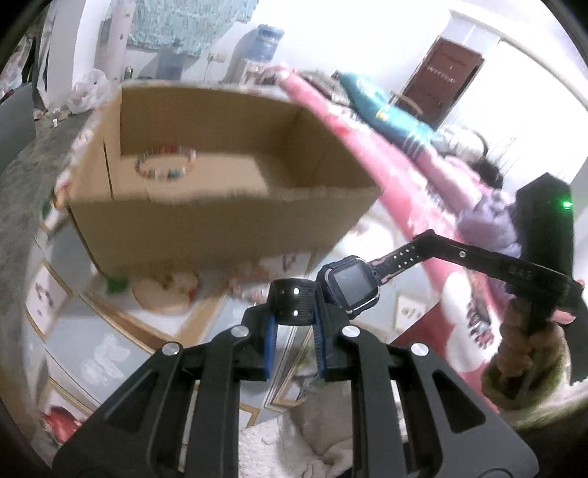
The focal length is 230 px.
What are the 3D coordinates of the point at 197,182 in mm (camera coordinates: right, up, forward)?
(-136, 71, 286)

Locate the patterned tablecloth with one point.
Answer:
(110,331)

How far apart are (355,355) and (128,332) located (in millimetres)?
194

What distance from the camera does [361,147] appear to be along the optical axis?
21.53 inches

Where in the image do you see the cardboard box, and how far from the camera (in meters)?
[221,235], 0.191 meters

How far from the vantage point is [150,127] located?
0.252m

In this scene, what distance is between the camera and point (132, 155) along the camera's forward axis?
10.31 inches

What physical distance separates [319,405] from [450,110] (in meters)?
3.208

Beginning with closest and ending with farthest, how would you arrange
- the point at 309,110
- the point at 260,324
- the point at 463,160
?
1. the point at 260,324
2. the point at 309,110
3. the point at 463,160

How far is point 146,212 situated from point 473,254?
248mm

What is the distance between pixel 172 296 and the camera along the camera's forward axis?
0.618 feet

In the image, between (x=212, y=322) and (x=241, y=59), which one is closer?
(x=212, y=322)

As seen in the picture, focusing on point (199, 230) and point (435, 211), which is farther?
point (435, 211)

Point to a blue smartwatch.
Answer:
(350, 291)

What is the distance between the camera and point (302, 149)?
14.39 inches

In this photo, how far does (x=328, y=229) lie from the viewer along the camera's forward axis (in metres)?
0.265

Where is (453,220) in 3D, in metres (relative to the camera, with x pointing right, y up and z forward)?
(0.479, 0.040, 0.561)

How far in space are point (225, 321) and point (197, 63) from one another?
2.319 m

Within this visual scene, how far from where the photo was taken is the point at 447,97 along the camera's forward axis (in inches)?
79.69

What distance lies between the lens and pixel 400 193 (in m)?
0.467
